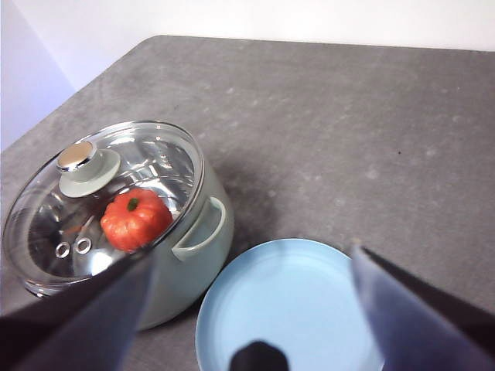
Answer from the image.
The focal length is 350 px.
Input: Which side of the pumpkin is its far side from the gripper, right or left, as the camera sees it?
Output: left
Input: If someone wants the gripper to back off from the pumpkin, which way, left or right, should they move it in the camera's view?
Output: right
